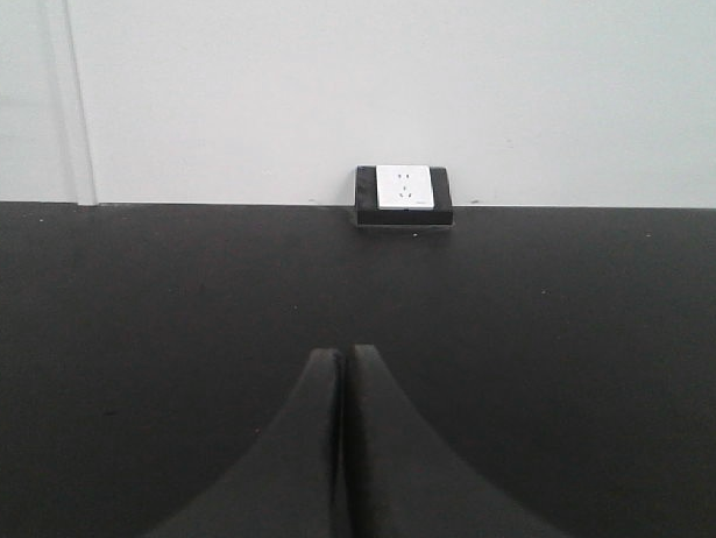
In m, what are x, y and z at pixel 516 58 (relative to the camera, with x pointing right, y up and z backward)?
(0.238, 0.317, -0.862)

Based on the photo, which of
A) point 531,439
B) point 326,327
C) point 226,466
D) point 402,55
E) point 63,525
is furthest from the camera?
point 402,55

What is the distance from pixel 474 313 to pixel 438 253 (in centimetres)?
16.2

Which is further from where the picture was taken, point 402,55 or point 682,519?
point 402,55

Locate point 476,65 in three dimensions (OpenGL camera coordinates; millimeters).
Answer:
(180, 308, -864)

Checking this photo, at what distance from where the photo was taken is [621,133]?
92.3cm

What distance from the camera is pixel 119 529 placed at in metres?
0.375

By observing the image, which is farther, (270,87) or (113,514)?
(270,87)

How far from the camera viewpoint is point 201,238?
0.806 m

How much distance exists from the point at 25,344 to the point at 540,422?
48.2 cm

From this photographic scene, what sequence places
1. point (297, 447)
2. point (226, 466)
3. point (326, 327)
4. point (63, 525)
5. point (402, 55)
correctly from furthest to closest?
point (402, 55)
point (326, 327)
point (226, 466)
point (63, 525)
point (297, 447)

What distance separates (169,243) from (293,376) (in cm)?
35.5

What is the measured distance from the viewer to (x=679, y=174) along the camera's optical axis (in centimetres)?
96.0

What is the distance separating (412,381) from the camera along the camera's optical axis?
52.3 cm

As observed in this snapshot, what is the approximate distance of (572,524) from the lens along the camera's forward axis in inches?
15.42

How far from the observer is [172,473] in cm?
41.9

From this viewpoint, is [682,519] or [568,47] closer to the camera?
[682,519]

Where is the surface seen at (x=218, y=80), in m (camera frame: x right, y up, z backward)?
(-0.211, 0.285, -0.854)

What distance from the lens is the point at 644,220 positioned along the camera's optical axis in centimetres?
92.0

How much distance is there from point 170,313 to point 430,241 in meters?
0.376

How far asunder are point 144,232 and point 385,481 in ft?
2.676

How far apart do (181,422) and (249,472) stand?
424mm

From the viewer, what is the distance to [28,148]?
0.881 meters
